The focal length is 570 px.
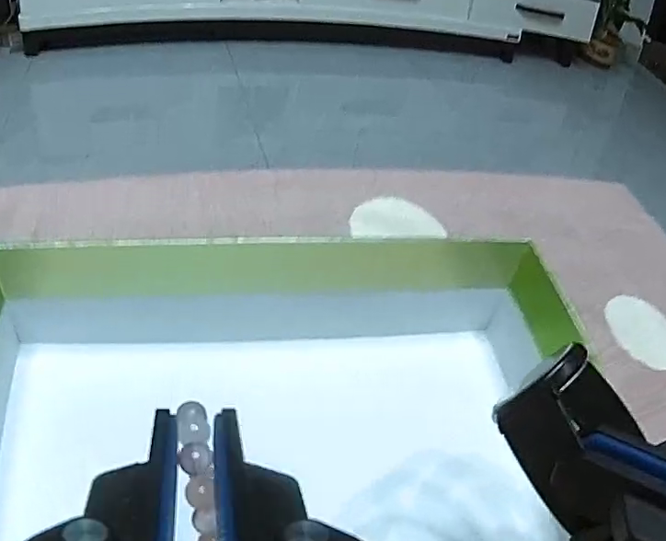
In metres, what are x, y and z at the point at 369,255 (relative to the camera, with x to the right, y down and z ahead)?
(0.018, -0.007, 0.272)

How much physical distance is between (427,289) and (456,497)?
10.8 cm

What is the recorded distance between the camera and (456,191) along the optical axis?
43.8 centimetres

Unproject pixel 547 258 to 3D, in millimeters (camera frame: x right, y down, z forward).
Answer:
(165, -10, 408)

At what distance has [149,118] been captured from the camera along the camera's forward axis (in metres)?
1.30

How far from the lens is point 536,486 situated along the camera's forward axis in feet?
0.46

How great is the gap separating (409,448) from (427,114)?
54.57 inches

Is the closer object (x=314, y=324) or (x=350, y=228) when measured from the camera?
(x=314, y=324)

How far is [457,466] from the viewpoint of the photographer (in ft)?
0.89

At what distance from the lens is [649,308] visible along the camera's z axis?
0.39 m

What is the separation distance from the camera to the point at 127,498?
0.289 ft

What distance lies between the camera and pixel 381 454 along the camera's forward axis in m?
0.27

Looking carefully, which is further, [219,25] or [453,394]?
[219,25]

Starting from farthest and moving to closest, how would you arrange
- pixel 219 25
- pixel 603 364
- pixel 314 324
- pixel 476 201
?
1. pixel 219 25
2. pixel 476 201
3. pixel 603 364
4. pixel 314 324

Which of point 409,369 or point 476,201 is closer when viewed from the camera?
point 409,369

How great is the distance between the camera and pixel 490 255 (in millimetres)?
293

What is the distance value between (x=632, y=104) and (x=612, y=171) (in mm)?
740

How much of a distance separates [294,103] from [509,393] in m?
1.27

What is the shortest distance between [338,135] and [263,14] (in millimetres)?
542

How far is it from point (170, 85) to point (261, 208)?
1.20 meters

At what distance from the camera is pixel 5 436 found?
22.9cm

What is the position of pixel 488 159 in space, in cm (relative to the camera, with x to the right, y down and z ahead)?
(41.8, -28.4, 143.1)

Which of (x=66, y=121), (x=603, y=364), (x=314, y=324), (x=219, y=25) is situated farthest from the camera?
(x=219, y=25)
